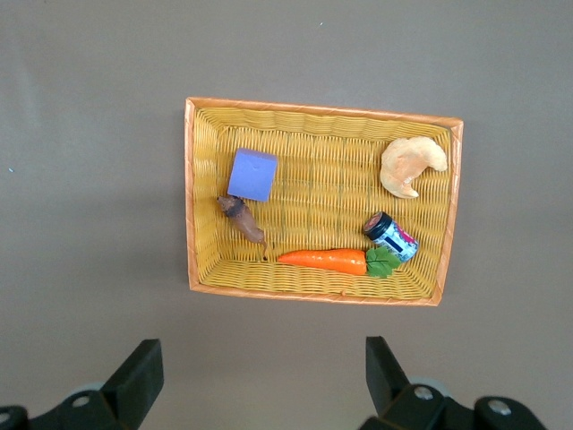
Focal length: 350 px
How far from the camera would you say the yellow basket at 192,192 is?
0.492 metres
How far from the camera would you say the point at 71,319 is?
0.593 metres
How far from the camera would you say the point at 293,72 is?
0.530 metres
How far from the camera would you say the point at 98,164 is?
0.549 metres
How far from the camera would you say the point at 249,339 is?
0.602 metres
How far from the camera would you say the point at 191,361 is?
0.608 metres
